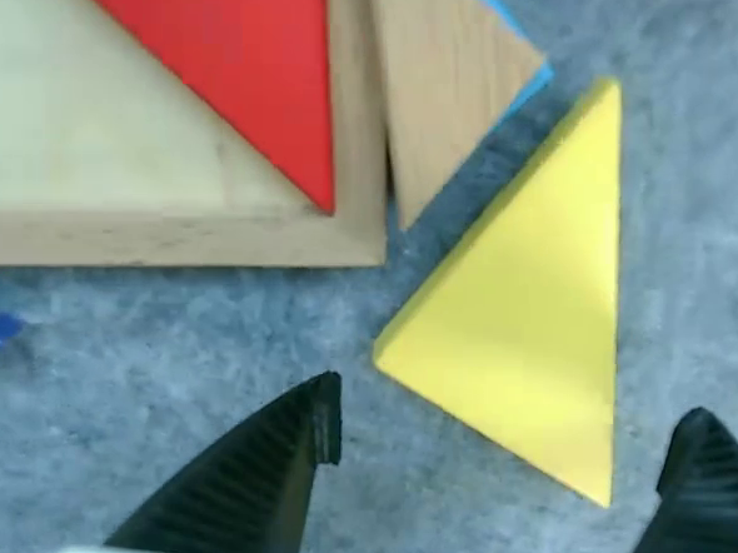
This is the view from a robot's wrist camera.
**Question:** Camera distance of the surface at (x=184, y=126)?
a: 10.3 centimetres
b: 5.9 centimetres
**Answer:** a

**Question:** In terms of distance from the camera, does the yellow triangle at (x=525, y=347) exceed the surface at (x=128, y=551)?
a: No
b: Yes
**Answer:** b

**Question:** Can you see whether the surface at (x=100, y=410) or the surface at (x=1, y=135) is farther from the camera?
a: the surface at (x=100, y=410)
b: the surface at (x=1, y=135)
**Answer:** a

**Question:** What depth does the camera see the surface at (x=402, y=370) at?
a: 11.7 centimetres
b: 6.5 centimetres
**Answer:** a

